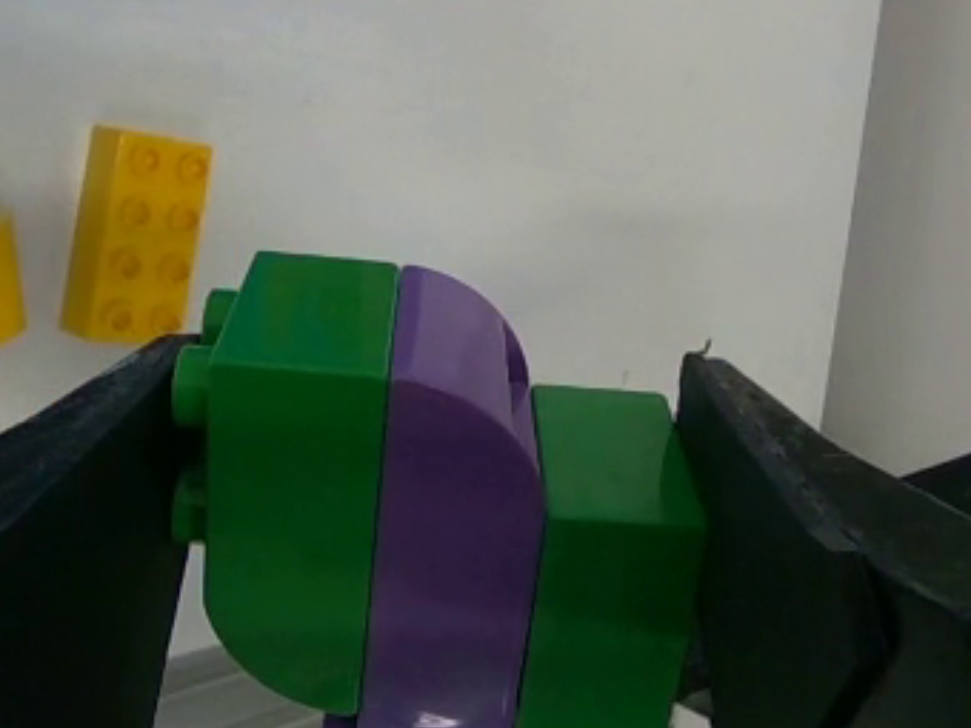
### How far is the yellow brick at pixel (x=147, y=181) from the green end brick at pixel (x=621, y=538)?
Roughly 9.6 inches

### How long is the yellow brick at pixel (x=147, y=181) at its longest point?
Roughly 2.4 inches

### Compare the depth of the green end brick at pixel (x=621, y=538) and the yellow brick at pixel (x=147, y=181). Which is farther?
The yellow brick

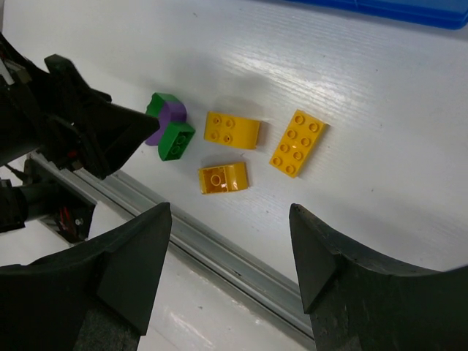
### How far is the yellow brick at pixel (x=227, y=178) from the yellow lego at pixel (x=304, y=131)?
Roughly 4.0 inches

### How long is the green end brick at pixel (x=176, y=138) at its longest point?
Roughly 2.1 inches

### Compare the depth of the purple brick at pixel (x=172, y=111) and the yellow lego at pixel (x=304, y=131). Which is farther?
The purple brick

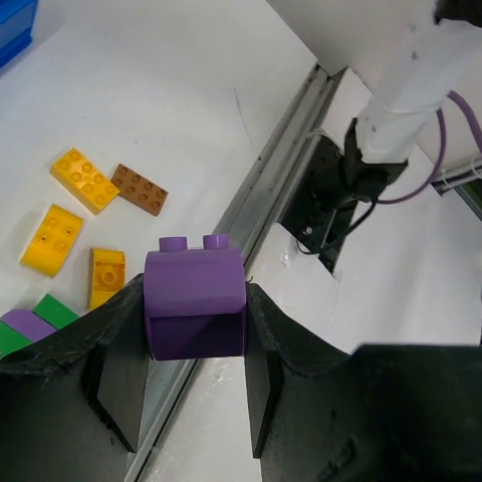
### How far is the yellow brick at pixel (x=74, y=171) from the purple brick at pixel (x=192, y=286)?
Roughly 12.2 inches

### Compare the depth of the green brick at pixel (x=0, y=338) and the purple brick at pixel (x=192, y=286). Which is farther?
The green brick

